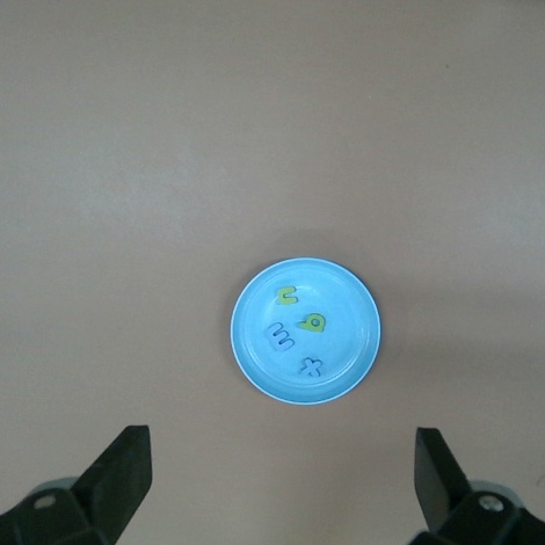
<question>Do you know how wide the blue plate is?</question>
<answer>19.9 centimetres</answer>
